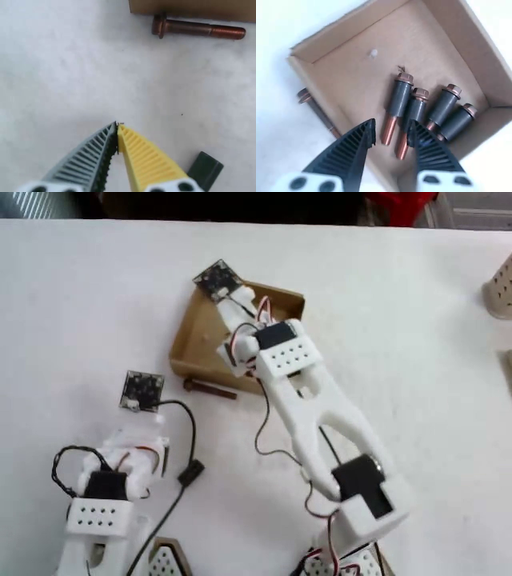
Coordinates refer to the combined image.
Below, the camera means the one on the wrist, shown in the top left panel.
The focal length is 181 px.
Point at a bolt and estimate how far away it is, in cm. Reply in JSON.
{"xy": [198, 29], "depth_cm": 14.3}
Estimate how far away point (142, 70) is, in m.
0.149
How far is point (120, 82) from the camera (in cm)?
14.9
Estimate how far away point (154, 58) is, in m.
0.149
